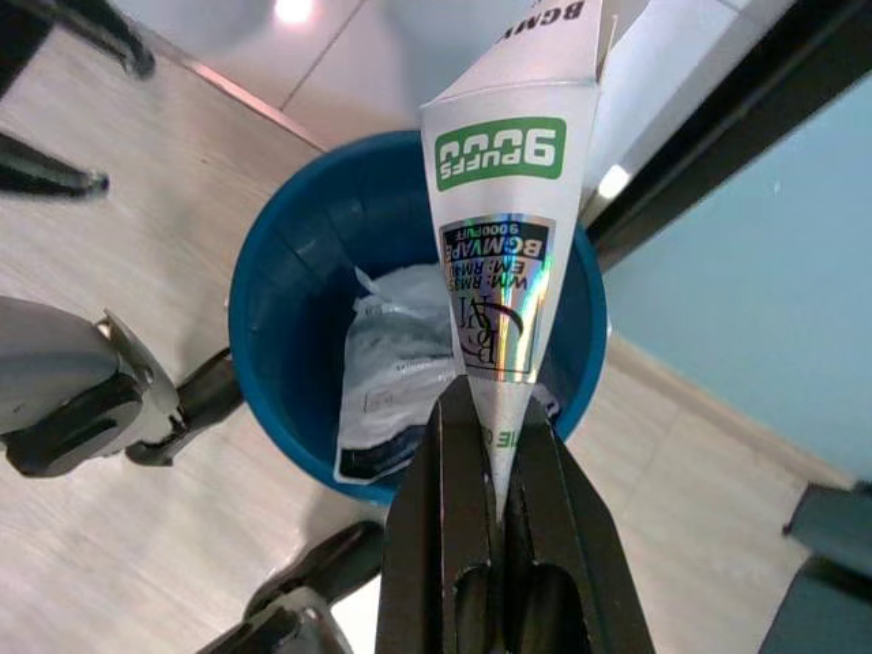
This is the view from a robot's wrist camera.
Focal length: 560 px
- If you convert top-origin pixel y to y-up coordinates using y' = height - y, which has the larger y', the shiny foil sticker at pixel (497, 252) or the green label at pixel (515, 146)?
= the green label
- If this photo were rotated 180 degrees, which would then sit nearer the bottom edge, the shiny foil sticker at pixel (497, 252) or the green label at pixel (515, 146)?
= the green label
